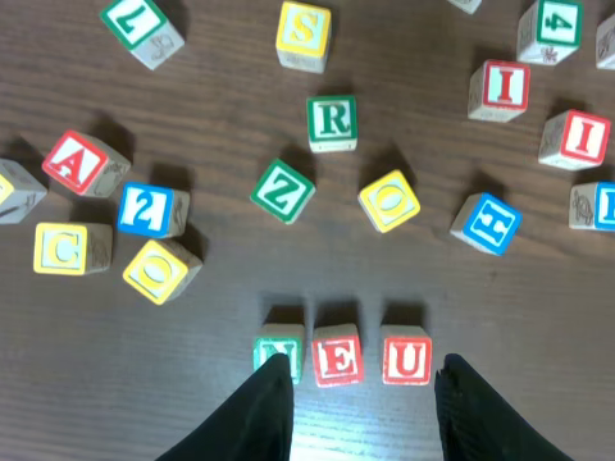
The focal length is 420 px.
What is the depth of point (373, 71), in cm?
28.8
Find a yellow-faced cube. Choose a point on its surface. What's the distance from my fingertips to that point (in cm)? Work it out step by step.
Where the fingertips would meet: pixel (357, 378), depth ≈ 9.5 cm
Yellow-faced cube: pixel (388, 200), depth ≈ 26.0 cm
Forward = object depth - fingertip depth = 26.0 - 9.5 = 16.5 cm
Right of the fingertips ≈ 1.8 cm
Down from the fingertips ≈ -5.3 cm
Total distance = √(forward² + right² + down²) = √(16.5² + 1.8² + (-5.3)²) = 17.4 cm
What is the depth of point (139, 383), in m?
0.282
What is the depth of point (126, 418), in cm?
28.2
